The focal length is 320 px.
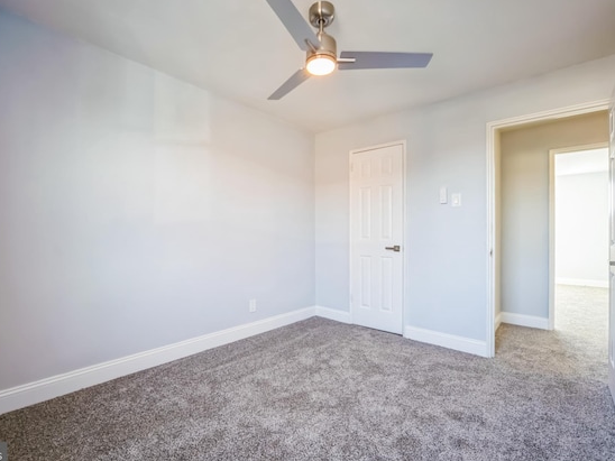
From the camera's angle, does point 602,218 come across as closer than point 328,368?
No

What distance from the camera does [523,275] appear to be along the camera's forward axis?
3940 mm

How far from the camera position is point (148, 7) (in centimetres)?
179

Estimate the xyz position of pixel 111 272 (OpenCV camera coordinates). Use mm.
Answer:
(-1446, 305, 2309)

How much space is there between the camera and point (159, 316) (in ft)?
8.56

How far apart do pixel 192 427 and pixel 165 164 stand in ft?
6.35

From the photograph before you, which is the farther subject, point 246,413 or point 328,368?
point 328,368

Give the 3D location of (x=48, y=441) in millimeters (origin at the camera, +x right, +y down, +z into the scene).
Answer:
(-1350, 1099, 1620)

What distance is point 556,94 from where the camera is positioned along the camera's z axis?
8.66 feet

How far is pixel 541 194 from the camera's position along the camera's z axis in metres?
3.83

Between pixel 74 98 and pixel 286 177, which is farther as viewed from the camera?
pixel 286 177

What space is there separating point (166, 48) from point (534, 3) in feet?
7.44

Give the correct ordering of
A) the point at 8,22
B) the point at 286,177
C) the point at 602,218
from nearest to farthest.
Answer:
the point at 8,22, the point at 286,177, the point at 602,218

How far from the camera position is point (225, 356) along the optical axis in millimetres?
2791

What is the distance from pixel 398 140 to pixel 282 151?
1.27m

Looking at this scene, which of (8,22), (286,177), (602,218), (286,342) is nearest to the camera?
(8,22)

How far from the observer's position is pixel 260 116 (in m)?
3.45

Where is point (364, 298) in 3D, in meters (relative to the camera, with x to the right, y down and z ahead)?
(0.63, 0.78, 3.75)

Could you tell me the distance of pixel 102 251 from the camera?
2.26 m

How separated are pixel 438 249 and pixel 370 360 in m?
1.24

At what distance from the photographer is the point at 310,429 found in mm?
1799

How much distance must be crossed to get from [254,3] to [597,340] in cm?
418

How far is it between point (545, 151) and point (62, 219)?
4.69 metres
